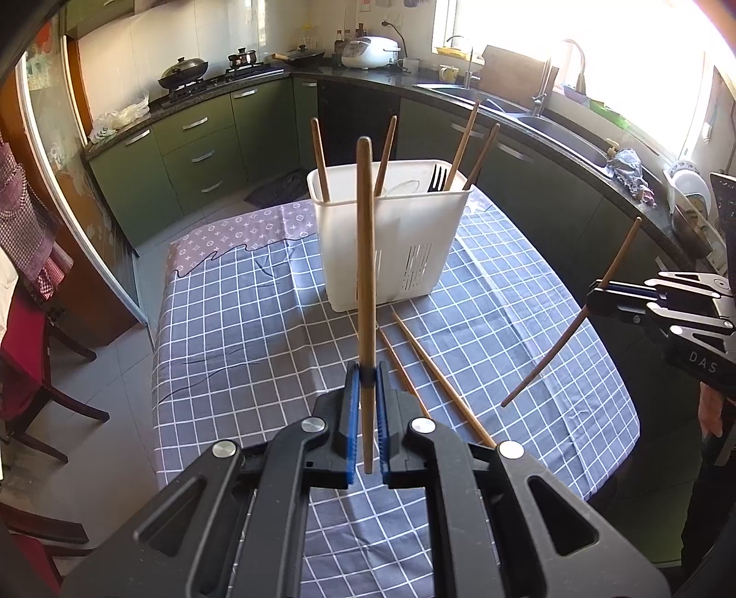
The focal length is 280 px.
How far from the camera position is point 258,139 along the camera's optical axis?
4.771 feet

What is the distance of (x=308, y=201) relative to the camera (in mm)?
470

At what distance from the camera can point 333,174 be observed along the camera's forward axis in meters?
0.247

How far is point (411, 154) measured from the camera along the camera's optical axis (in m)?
1.035

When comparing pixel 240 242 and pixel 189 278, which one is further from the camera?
pixel 240 242

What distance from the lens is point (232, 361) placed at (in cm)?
29.3

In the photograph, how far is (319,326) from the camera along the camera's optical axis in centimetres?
32.4

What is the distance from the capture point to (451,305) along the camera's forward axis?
348 millimetres

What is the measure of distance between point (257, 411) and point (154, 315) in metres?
1.292

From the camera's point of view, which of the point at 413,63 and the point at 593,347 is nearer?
the point at 593,347

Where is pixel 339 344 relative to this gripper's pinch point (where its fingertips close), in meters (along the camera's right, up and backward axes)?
(-0.029, -0.013, -0.181)

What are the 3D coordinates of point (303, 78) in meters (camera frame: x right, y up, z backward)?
(-0.348, 1.255, -1.201)

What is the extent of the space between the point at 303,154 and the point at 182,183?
824 mm

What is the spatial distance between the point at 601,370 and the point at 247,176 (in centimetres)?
194.0

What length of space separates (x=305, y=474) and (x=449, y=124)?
104.1 cm

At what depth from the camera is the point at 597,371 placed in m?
0.287

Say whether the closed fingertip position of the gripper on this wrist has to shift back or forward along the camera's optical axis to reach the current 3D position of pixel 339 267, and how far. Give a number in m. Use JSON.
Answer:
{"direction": "forward", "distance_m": 0.140}

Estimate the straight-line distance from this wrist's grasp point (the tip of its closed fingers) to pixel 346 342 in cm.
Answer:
18.4

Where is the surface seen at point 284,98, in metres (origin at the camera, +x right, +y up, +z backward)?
(-0.492, 1.233, -1.342)

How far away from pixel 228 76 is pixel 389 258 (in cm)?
184.3

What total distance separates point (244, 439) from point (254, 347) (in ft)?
0.353

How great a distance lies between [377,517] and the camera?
0.669 ft

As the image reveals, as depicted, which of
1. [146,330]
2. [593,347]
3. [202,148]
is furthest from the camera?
[202,148]

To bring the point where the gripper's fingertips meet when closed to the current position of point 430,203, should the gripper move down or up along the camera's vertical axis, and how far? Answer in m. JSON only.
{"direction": "up", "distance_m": 0.119}

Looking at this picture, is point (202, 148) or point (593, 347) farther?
point (202, 148)

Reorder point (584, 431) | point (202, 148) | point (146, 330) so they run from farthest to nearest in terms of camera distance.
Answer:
point (202, 148), point (146, 330), point (584, 431)

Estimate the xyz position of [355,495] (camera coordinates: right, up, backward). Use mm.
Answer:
(-9, -179, -216)
